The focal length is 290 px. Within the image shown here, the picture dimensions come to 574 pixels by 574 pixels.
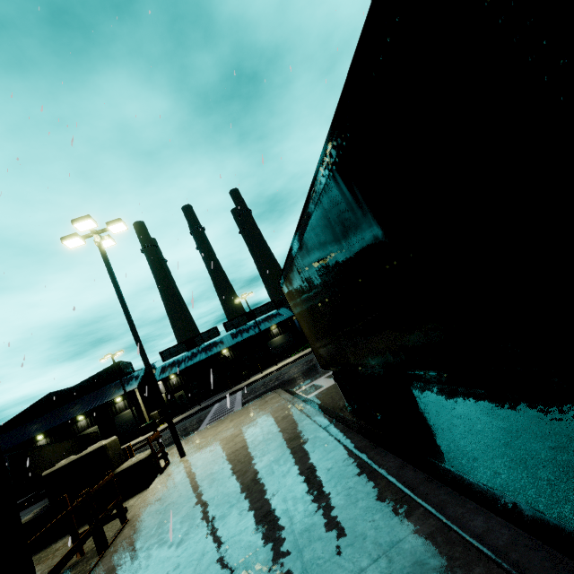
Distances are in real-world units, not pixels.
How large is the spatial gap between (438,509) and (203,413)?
26481mm

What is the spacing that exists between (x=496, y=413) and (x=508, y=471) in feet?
4.30

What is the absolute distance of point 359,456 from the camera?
4.38 m

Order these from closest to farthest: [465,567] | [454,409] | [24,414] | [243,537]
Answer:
[465,567] < [243,537] < [454,409] < [24,414]

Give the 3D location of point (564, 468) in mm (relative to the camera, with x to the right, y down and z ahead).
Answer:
(2718, 1779, 2811)

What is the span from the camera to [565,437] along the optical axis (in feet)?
10.4

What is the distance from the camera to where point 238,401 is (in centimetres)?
2189

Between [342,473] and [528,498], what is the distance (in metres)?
2.21

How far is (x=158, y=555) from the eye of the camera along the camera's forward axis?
14.7 feet

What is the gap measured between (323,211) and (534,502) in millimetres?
3715

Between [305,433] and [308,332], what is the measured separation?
98.5 inches

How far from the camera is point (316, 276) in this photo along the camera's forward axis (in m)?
5.32

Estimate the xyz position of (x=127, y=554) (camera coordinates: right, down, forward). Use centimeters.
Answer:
(-279, 470, 504)

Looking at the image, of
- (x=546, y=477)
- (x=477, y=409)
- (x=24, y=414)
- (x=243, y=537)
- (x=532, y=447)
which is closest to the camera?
(x=546, y=477)

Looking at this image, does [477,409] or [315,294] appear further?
[315,294]

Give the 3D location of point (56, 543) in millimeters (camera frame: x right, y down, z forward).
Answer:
(-6764, 7526, 8406)

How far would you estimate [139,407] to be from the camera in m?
40.5

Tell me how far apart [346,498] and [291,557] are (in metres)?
0.90

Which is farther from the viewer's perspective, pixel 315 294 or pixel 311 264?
pixel 315 294

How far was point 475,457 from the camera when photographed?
3.55 m

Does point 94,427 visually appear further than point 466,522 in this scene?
Yes

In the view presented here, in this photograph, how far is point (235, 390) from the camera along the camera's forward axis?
3006 cm

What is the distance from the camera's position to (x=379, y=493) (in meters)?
3.34
